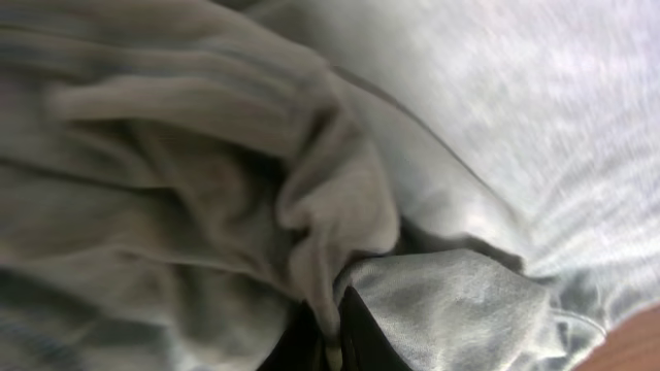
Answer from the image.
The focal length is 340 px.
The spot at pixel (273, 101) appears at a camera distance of 9.1 cm.
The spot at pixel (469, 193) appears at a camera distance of 12.0 cm.
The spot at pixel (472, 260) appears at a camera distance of 12.9 cm.
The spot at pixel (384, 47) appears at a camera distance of 9.9 cm.
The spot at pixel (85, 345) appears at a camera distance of 9.2 cm.
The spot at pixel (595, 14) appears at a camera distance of 11.2 cm.
